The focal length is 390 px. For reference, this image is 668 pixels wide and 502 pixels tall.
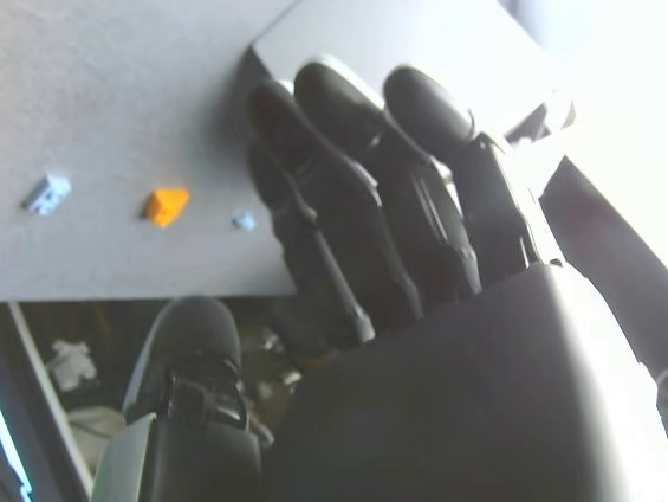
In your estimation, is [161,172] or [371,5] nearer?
[371,5]

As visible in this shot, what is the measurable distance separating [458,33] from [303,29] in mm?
110

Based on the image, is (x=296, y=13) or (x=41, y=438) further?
(x=41, y=438)

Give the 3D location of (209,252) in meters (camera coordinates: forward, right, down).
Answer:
(0.548, -0.168, 0.003)

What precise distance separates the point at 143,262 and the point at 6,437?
297 mm

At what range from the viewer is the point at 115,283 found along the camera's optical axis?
48.6 centimetres

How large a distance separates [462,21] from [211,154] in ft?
0.81

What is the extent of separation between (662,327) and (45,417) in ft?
2.88

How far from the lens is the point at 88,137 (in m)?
0.30

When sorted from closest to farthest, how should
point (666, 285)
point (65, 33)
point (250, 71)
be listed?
point (65, 33) < point (250, 71) < point (666, 285)

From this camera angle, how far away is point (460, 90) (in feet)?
0.78

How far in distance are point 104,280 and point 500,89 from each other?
0.45 m

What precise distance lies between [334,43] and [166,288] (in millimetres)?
424

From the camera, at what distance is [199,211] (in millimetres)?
451

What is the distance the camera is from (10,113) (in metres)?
0.25

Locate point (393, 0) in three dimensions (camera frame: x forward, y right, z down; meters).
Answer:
(0.262, 0.040, -0.168)

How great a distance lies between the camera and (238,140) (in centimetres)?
38.7

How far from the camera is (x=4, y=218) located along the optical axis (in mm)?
319

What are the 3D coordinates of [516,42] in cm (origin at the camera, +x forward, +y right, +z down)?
(23.1, 11.1, -12.7)

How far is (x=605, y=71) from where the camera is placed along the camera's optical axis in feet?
1.23

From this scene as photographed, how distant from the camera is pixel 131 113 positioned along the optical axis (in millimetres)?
300

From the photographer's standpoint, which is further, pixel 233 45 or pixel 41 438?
pixel 41 438

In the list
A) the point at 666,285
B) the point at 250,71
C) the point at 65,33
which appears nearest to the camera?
the point at 65,33
